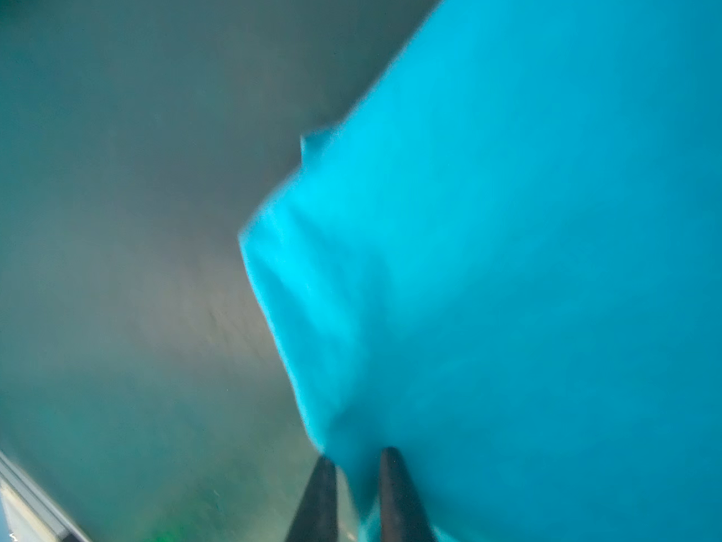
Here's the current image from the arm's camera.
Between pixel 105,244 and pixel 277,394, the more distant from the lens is pixel 105,244.
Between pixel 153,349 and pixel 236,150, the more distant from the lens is pixel 153,349.
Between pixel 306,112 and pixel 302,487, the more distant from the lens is pixel 302,487.
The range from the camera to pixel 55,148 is 221 mm.
